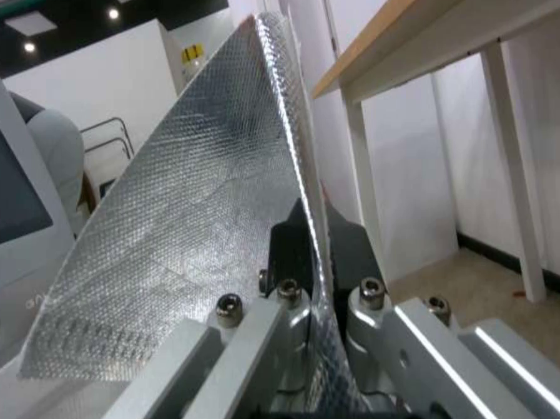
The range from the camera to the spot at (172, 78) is 3246 millimeters.
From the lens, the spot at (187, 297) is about 175 millimeters away.
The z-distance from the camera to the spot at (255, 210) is 180 millimeters.
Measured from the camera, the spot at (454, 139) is 1328 millimeters away.
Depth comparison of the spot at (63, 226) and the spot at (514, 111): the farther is the spot at (514, 111).
